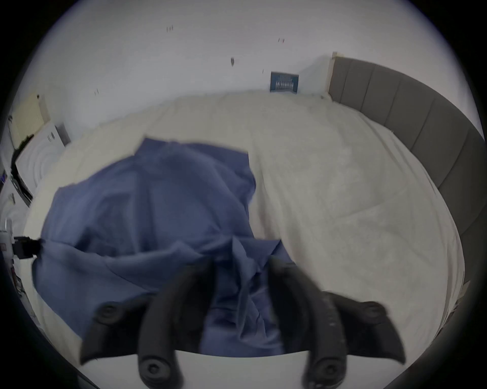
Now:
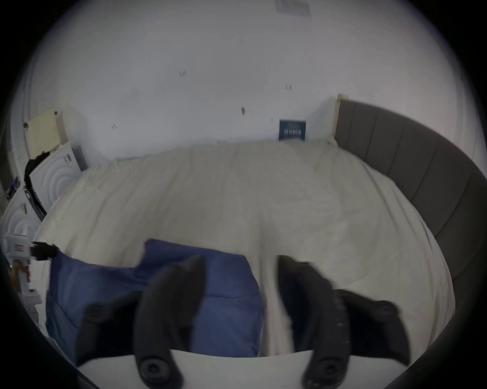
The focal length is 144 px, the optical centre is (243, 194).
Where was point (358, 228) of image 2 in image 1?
[363, 157]
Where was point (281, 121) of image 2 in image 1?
[273, 73]
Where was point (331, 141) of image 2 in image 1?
[325, 96]
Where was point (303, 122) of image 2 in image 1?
[296, 76]
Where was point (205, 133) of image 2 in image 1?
[191, 86]
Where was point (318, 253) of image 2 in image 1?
[323, 170]
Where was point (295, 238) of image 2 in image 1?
[294, 154]
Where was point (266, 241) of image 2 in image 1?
[260, 156]
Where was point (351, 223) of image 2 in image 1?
[354, 151]
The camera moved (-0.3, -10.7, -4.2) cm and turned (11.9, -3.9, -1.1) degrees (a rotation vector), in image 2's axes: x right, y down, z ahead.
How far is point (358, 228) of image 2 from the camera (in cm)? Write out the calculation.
In image 1: (363, 157)
Lens distortion: too large to triangulate
Estimated depth ≈ 26.5 cm
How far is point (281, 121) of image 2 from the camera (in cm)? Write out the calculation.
In image 1: (273, 73)
Lens distortion: too large to triangulate
Estimated depth ≈ 80.4 cm
